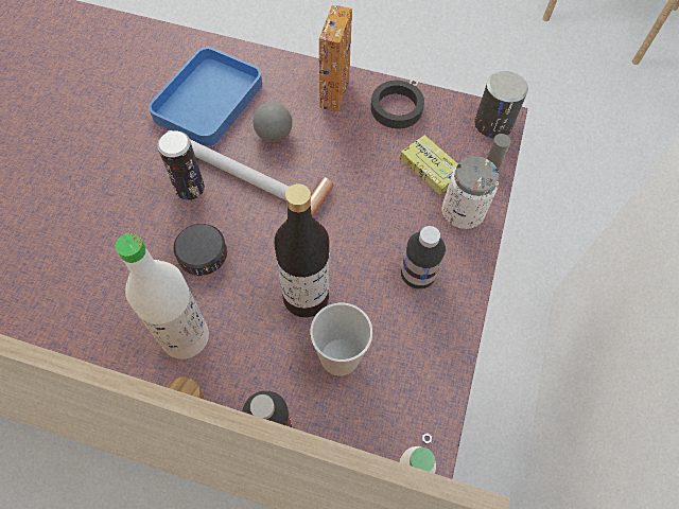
[request] From the camera, how far is the ball at [272, 122] (cm)?
[reply] 106.5 centimetres
[request] Tell me if the bottle at [422, 258] is nearer to the camera than 130 centimetres. True or false?
[reply] true
[request] Looking at this photo, what's the depth of point [220, 135] (cm)?
[reply] 111.9 centimetres
[request] Estimate how far from the lens the tray at [206, 95] is. In cm, please.
[reply] 117.2 centimetres
[request] How far does the camera sit from the box at [334, 57] (cm)?
[reply] 104.2 centimetres
